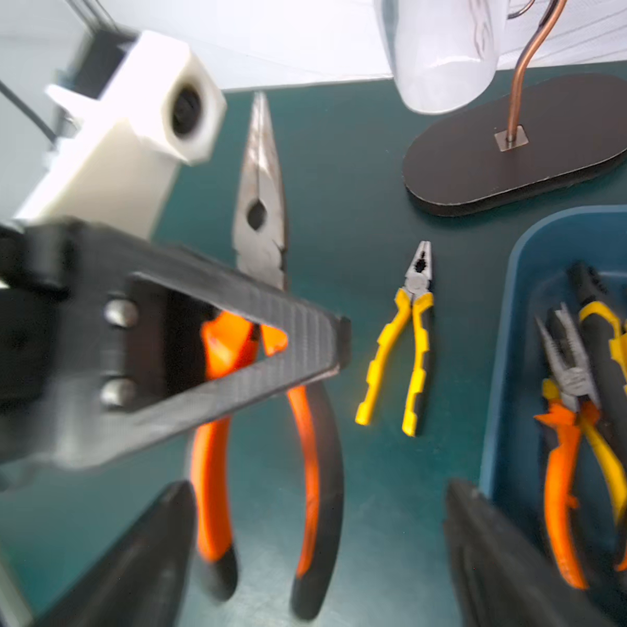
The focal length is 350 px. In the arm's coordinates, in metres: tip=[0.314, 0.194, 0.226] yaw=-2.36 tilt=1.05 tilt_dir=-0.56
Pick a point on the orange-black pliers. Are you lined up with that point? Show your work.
Orange-black pliers: pixel (232, 334)
Spot straight below the gripper: (425, 526)
Offset right in the picture ≈ -0.030 m
Offset up in the picture ≈ 0.049 m
Picture right, in the arm's axes = (cos(yaw), sin(yaw)) = (cos(-2.36), sin(-2.36)) = (-0.710, -0.704)
Picture up, in the arm's axes = (-sin(yaw), cos(yaw)) = (0.704, -0.710)
Move = offset right × picture right + offset up × picture up = -0.030 × (-0.710, -0.704) + 0.049 × (0.704, -0.710) = (0.056, -0.014) m
Target = tip + move = (0.314, 0.194) + (0.056, -0.014) = (0.370, 0.180) m
Distance to move = √(0.056² + (-0.014)²) = 0.058 m
Lined up (within 0.02 m)? 0.058 ≥ 0.02, so no
